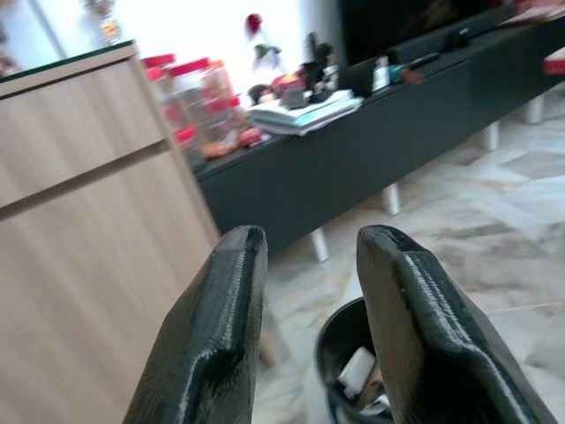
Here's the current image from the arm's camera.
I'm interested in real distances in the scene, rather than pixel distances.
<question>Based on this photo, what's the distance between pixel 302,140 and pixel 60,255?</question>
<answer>Roughly 65.6 cm</answer>
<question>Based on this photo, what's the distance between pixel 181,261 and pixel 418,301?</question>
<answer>Roughly 77.8 cm</answer>
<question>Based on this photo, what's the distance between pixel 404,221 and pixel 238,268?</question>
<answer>Roughly 145.2 cm</answer>
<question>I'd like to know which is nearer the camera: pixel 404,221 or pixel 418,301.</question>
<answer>Pixel 418,301</answer>
